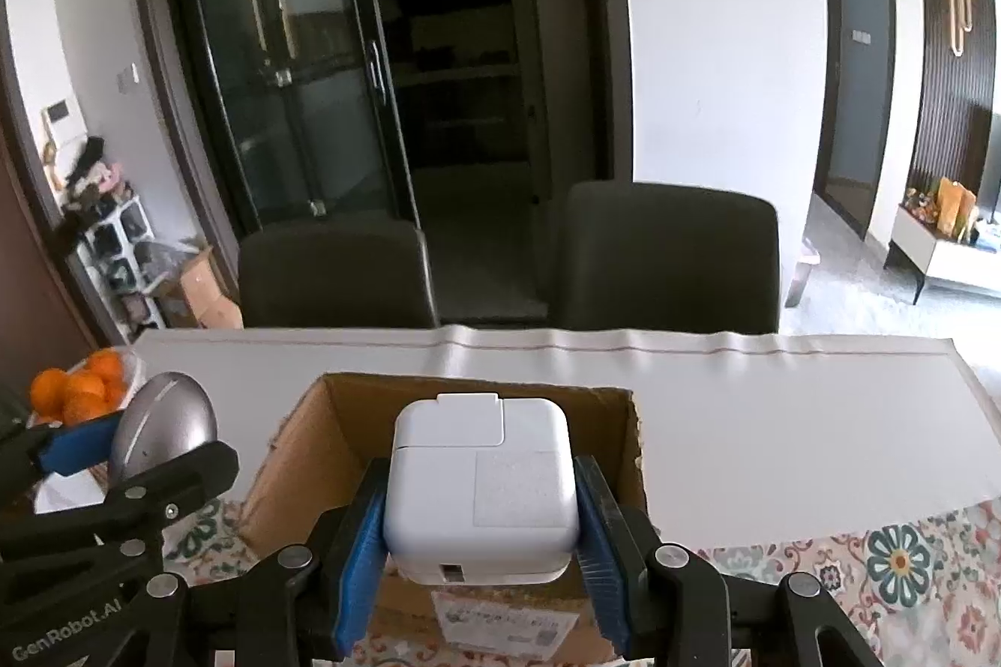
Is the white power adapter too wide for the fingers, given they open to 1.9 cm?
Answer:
Yes
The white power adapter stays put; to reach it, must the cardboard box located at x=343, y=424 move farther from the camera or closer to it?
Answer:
Closer
